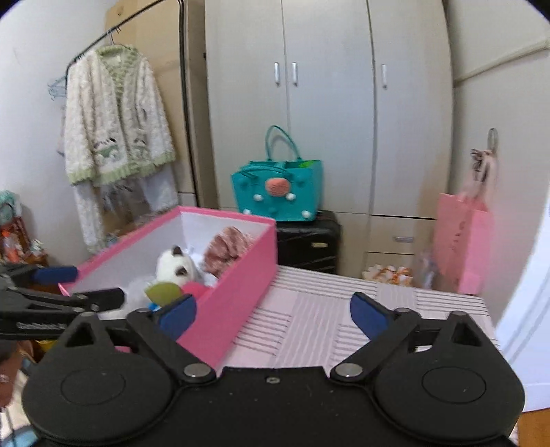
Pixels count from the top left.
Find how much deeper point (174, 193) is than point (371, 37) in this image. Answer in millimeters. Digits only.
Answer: 619
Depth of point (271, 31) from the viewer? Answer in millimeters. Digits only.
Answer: 796
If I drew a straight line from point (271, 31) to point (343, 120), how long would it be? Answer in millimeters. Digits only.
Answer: 490
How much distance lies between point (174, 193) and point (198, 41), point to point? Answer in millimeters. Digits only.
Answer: 868
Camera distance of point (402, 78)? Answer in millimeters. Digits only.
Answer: 770
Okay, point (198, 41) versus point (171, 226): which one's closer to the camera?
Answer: point (171, 226)
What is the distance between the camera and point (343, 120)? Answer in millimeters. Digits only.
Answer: 919
